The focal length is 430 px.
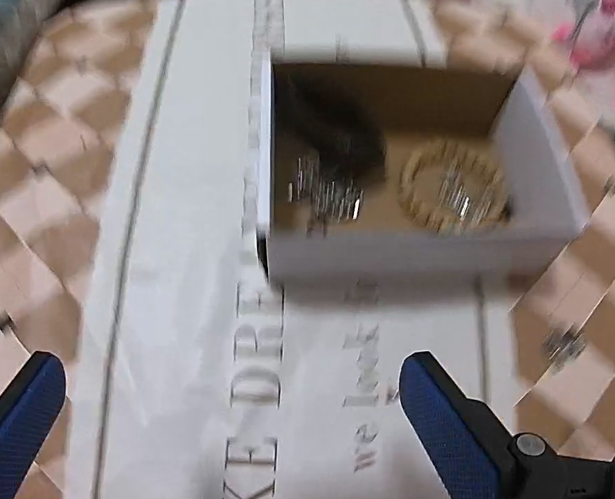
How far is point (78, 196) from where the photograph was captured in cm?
26.7

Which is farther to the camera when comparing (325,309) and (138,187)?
(138,187)

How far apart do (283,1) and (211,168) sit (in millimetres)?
209

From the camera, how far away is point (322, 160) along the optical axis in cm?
25.5

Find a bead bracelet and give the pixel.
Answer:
[452,189]

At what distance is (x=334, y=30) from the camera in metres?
0.35

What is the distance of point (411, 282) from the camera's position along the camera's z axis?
258 millimetres

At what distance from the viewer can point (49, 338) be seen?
22.7 centimetres

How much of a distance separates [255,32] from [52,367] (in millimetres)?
337

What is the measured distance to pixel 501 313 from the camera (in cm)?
25.4

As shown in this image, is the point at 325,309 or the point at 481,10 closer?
the point at 325,309

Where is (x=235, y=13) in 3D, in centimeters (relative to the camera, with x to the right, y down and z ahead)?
(-6.1, -22.2, 35.2)

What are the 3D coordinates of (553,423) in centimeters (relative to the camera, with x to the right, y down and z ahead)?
(16.5, 11.2, 22.7)

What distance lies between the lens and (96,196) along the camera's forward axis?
0.27 m

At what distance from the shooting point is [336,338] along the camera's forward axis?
0.796 ft

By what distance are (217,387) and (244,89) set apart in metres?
0.22

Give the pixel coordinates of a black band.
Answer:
[331,123]

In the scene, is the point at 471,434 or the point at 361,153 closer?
the point at 471,434

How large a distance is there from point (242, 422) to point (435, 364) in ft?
0.48
